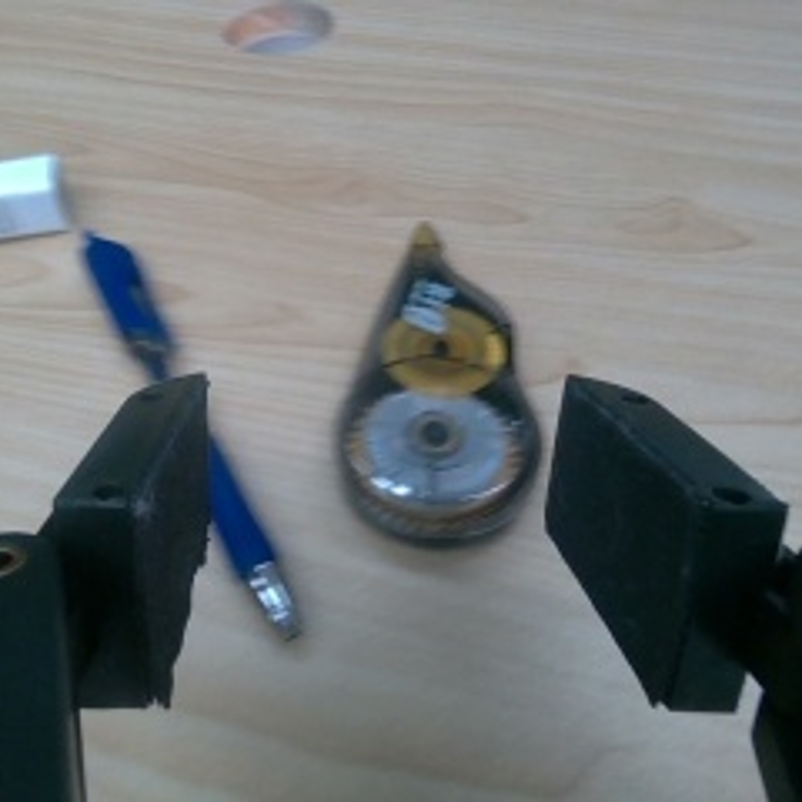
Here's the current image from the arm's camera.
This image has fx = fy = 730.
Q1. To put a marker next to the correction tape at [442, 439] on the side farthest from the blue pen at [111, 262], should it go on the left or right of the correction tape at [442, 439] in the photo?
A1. right

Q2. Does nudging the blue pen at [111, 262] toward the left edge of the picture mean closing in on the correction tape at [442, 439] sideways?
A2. no

